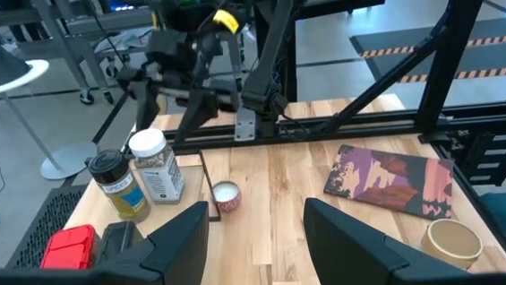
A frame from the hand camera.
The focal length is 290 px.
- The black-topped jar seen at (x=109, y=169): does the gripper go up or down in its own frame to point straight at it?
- Down
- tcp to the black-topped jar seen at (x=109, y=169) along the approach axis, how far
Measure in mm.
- 224 millimetres
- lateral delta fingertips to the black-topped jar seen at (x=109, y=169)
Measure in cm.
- Left 15.7 centimetres
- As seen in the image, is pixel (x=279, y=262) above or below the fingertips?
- Below
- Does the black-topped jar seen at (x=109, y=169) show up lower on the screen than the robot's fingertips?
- No
